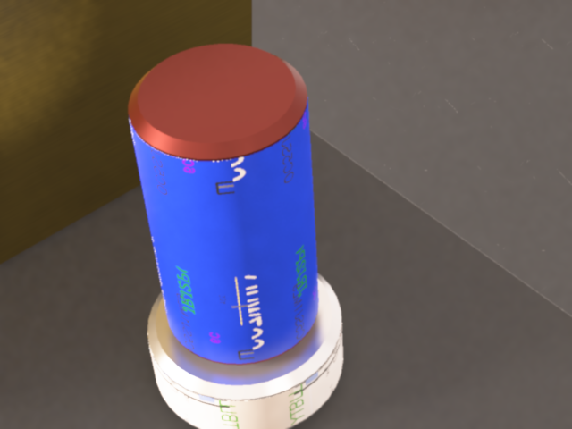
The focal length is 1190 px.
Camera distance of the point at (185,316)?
48.2 cm or so.

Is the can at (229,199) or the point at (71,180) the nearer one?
It looks like the can at (229,199) is nearer.

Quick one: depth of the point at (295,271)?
Its depth is about 46.9 cm.

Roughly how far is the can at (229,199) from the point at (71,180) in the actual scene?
Somewhere around 18.5 cm.

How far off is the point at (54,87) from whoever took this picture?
It's roughly 54.2 cm from the lens.

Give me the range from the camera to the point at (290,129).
The point at (290,129) sits about 42.1 cm away.

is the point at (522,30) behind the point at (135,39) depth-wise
yes

